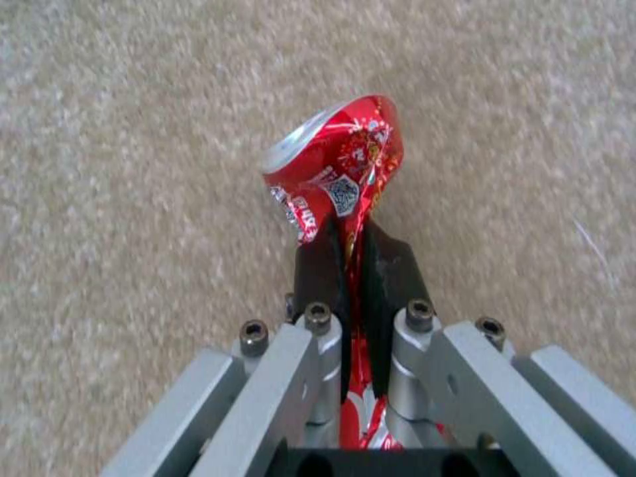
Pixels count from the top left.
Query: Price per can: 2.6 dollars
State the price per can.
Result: The price per can is 2.6 dollars.
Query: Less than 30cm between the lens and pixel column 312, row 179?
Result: Yes
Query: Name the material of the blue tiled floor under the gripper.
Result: It's beige carpet, not blue tile.
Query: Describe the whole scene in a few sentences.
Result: A robotic gripper with silver metal linkages and black fingertips is squeezing a crumpled, shiny red can. Beneath it is a plain beige carpet.
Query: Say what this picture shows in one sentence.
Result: The picture shows a gripper pinching a crushed red can above a beige carpet.
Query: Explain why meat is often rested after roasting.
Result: Resting lets the juices settle back through the meat so that fewer run out when it is cut.
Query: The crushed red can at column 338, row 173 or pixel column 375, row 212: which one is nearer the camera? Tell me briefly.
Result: The crushed red can at column 338, row 173 is nearer.
